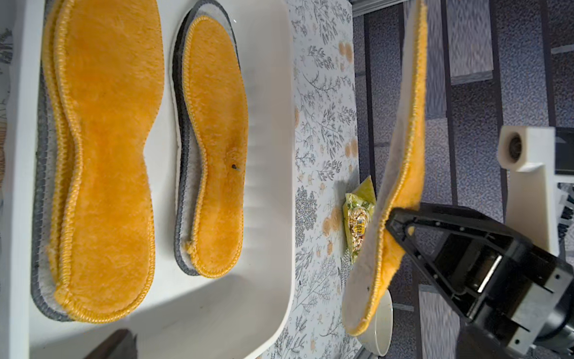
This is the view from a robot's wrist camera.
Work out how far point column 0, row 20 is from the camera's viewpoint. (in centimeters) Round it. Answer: 20
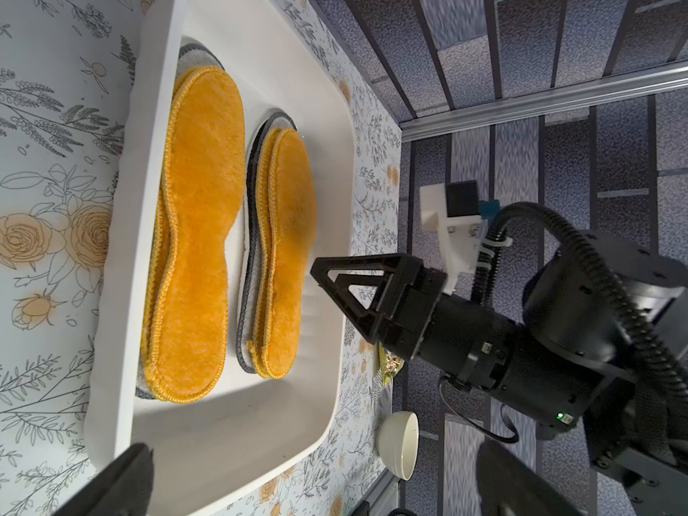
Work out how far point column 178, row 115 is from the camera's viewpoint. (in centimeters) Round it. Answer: 22
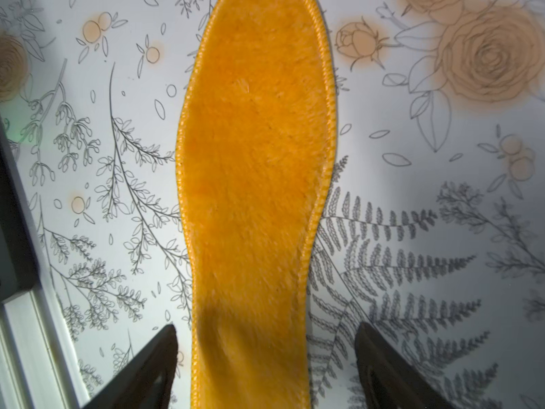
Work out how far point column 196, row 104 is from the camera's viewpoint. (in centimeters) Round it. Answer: 11
